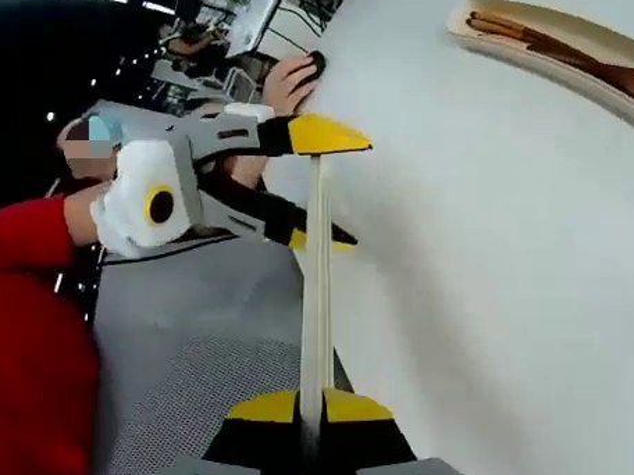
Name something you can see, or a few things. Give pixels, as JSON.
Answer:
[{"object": "grey mesh chair", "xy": [191, 352]}, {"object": "lid", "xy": [316, 282]}]

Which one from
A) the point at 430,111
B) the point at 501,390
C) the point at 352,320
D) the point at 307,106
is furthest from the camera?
the point at 307,106

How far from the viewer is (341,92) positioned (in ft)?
1.20

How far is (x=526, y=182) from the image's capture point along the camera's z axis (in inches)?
5.96

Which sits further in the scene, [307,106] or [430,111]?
[307,106]

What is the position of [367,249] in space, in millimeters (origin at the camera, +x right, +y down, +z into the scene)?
(47, 11, 270)

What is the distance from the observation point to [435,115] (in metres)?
0.23

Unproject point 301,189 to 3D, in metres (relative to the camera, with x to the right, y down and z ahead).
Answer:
(-0.022, -0.067, 0.405)

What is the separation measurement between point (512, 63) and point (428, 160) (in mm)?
115

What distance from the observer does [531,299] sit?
13.6 centimetres

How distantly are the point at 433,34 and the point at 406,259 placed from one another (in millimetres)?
237

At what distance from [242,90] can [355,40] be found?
2.65 m

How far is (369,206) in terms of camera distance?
280 mm

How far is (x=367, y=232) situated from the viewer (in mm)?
273

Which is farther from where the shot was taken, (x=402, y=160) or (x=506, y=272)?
(x=402, y=160)

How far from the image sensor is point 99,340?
0.911ft

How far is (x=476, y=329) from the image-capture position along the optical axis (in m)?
0.16

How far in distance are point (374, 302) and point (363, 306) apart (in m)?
0.01
